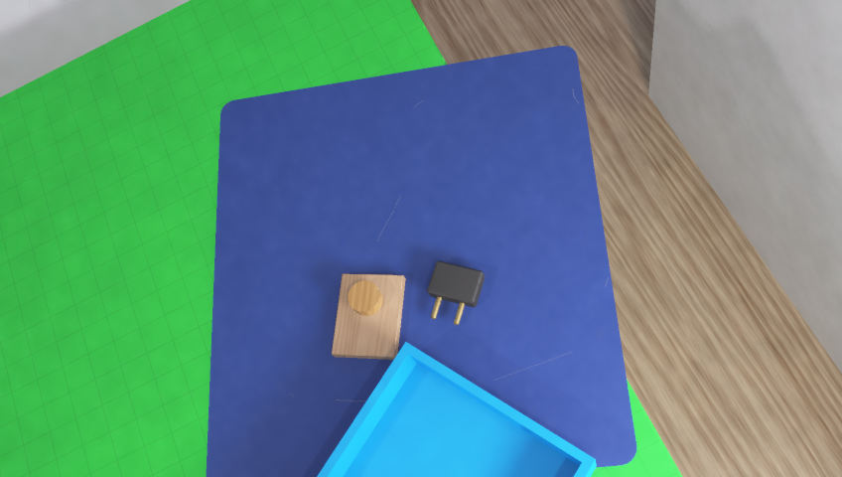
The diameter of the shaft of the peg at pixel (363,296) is 1 inch.
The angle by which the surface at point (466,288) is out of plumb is 90°.
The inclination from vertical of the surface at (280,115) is 90°.
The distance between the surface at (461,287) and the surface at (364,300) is 3 inches.
